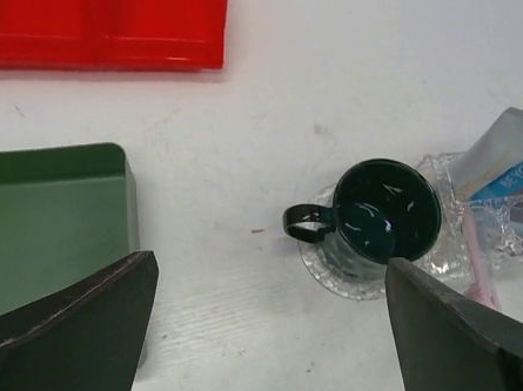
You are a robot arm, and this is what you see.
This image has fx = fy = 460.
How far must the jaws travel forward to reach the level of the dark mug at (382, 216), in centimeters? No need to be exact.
Roughly 19cm
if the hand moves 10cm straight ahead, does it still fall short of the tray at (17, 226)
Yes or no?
Yes
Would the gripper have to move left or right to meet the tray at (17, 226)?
Left
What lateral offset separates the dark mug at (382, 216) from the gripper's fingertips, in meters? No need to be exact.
0.09m right
